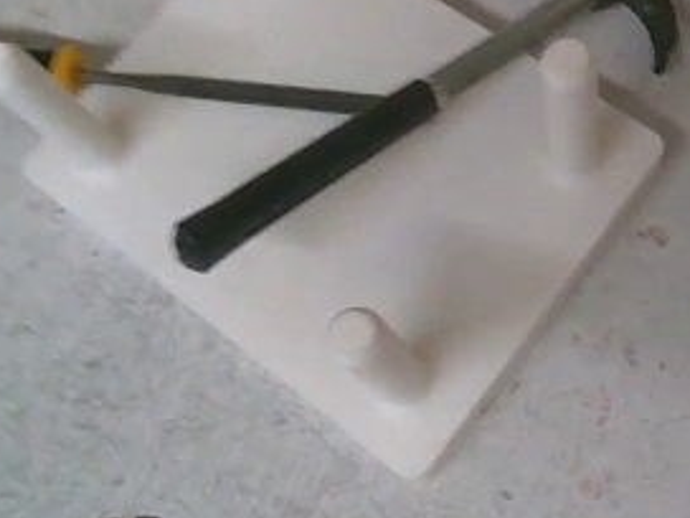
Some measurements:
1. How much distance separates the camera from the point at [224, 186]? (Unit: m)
0.300 m.
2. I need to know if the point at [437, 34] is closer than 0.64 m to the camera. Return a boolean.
True
